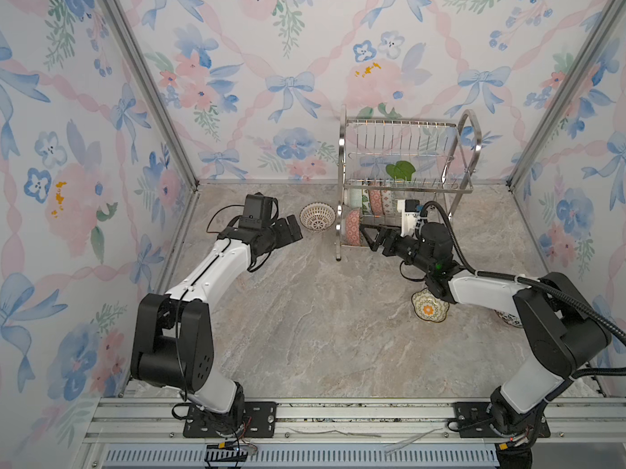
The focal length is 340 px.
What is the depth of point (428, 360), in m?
0.84
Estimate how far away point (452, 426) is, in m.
0.76
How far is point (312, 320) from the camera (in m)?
0.90
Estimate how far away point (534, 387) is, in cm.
57.3
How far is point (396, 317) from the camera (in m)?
0.92
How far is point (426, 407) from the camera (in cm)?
78.6
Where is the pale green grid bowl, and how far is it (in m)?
(356, 194), 1.017 m
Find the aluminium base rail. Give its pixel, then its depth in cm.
(387, 427), 75.1 cm
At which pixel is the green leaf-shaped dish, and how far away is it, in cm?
(403, 170), 87.4 cm
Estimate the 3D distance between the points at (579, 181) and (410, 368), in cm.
69.6
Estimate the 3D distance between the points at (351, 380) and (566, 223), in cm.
77.1
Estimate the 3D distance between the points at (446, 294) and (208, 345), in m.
0.47
